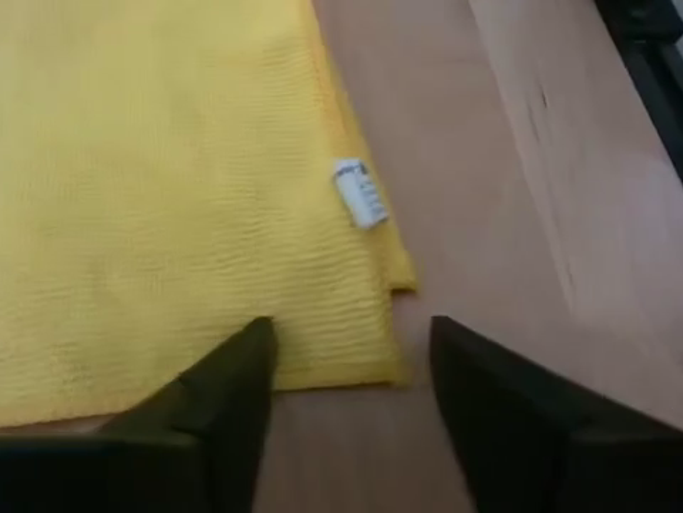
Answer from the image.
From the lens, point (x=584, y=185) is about 0.126 m away.
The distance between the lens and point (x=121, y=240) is 0.112 m.
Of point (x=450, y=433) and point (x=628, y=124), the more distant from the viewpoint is point (x=628, y=124).
